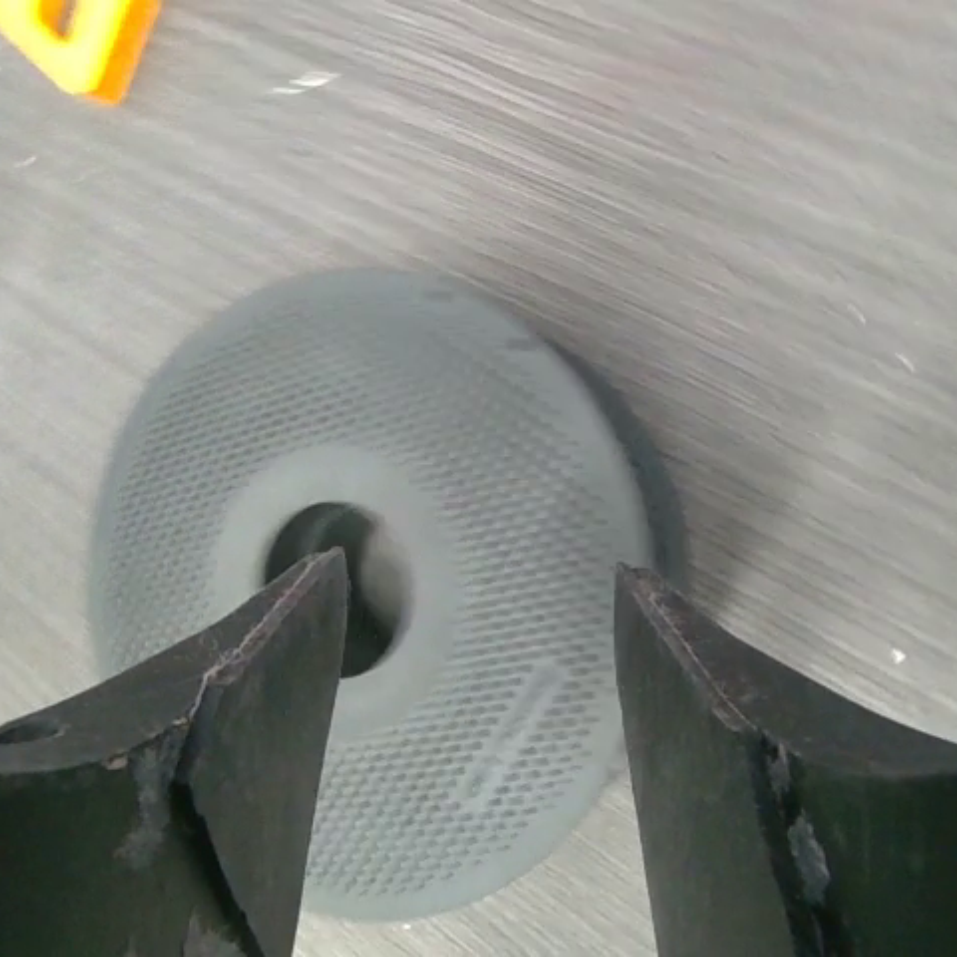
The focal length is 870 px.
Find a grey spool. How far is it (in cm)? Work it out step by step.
Position in the image: (361, 407)
Endpoints: (191, 337), (591, 803)
Size in pixels = sqrt((591 - 191)^2 + (803 - 337)^2) = 614 px
True size: about 19.4 cm
Depth = focal length * true size / size in pixels = 870 * 19.4 / 614 = 27.5 cm
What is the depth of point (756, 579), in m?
0.281
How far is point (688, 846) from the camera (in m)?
0.088
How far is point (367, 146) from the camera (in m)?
0.340
